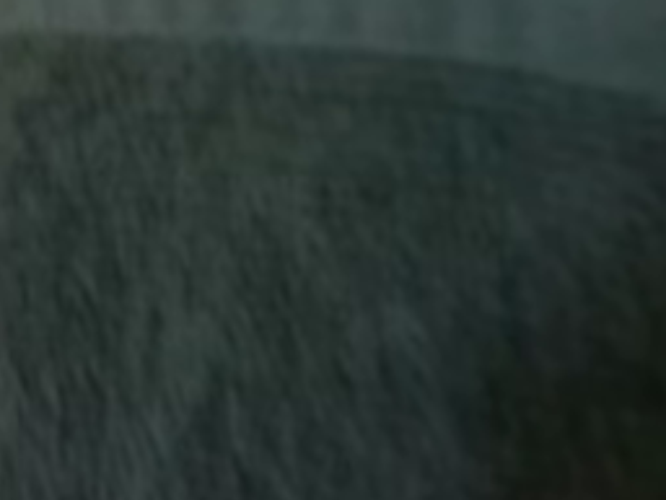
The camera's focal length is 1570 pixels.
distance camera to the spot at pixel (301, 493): 0.150m
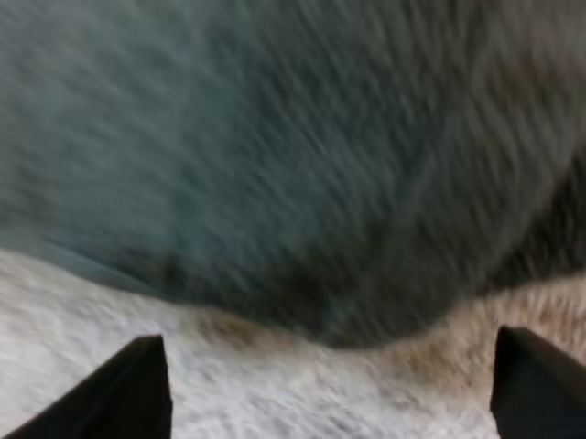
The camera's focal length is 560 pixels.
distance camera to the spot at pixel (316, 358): 0.152m
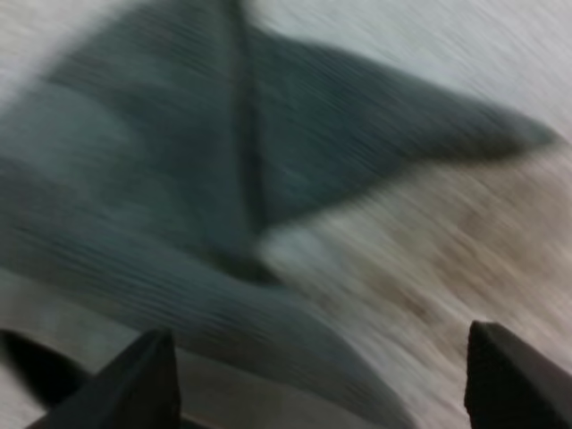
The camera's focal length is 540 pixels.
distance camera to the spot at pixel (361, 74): 0.223m
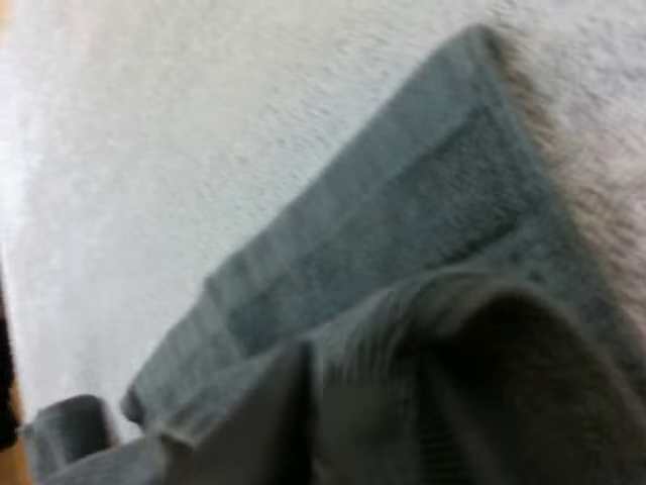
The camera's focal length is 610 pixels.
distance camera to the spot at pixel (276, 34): 0.206m
